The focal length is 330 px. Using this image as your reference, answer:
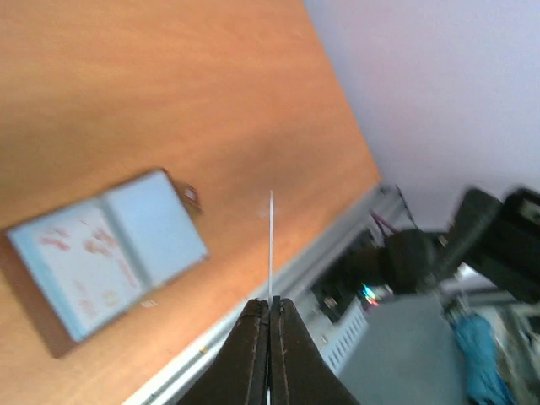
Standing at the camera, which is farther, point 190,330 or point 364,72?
point 364,72

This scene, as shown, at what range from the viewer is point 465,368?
73.4 cm

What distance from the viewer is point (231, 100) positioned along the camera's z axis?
0.449m

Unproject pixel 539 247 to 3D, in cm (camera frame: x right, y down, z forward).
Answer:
(18.6, 3.3, 22.4)

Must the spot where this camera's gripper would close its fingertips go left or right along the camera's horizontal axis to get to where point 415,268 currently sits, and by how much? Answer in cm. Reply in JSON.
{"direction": "right", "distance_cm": 18.4}

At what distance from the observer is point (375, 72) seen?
676 mm

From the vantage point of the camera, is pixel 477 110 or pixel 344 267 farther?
pixel 477 110

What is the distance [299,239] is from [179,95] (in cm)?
24.8

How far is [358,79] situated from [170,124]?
48.2 cm

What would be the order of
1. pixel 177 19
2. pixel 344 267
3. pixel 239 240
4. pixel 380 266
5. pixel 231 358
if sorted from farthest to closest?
pixel 344 267 → pixel 380 266 → pixel 177 19 → pixel 239 240 → pixel 231 358

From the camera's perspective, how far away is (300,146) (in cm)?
53.5

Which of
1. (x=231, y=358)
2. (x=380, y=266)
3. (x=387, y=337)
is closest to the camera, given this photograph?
(x=231, y=358)

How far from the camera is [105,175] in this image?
0.992 ft

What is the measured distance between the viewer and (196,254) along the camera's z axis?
12.80 inches

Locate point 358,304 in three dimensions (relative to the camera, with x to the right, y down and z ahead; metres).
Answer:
(0.142, 0.163, 0.516)

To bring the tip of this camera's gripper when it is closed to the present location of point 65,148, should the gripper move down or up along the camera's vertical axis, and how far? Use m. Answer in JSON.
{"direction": "up", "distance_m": 0.079}

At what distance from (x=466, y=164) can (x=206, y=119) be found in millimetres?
526

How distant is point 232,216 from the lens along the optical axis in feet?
1.295

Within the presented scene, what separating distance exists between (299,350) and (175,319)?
27.7cm

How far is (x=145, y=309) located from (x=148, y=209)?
0.090 m

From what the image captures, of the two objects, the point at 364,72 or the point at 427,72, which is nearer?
the point at 427,72

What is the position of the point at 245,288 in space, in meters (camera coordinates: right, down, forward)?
(-0.025, 0.102, 0.379)

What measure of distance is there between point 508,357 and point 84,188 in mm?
1115

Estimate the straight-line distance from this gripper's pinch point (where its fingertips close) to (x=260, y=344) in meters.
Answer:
0.023

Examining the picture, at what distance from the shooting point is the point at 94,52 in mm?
327

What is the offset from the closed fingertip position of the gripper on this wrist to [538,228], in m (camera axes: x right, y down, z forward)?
(0.181, -0.015, 0.124)

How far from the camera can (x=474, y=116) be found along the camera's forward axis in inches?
23.91
